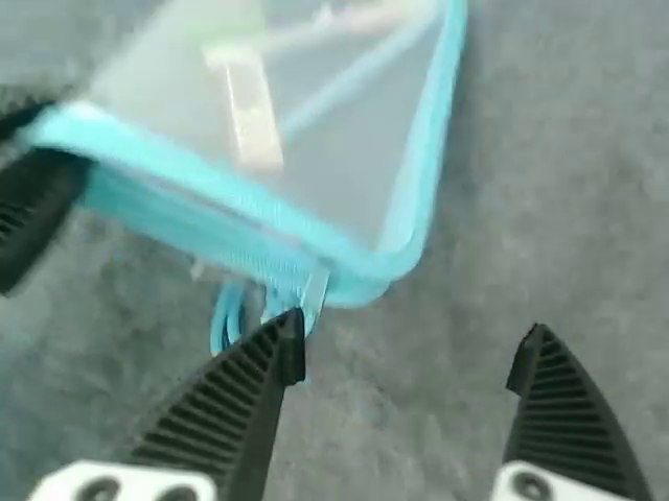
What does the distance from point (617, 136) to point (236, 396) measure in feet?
0.851

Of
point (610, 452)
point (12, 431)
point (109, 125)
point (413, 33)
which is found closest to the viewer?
point (610, 452)

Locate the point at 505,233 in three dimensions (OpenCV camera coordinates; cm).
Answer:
(8.4, -0.9, 24.8)

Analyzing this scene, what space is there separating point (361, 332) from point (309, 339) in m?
0.025

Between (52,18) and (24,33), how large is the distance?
0.67 inches

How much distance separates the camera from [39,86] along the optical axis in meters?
0.246

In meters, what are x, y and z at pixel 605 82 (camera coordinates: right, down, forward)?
(0.149, -0.096, 0.270)

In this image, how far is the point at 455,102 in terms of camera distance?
262 millimetres

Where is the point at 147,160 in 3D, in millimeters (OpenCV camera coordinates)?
(-59, -27, 141)

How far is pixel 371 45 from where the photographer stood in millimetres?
253

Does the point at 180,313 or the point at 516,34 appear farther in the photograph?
the point at 516,34

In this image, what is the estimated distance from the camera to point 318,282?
163mm

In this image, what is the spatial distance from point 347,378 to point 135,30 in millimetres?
218

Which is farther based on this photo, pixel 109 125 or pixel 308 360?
pixel 308 360

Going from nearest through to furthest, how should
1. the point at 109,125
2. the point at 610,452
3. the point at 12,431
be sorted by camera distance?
the point at 610,452 < the point at 109,125 < the point at 12,431

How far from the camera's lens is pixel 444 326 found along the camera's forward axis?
0.236 m

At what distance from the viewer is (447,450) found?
0.734ft

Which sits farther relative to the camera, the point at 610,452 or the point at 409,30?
the point at 409,30

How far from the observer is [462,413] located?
228 mm

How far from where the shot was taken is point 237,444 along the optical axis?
83 millimetres

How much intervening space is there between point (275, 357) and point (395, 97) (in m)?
0.171

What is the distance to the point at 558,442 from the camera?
8.4 cm

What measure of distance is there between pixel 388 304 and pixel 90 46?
21.0 cm
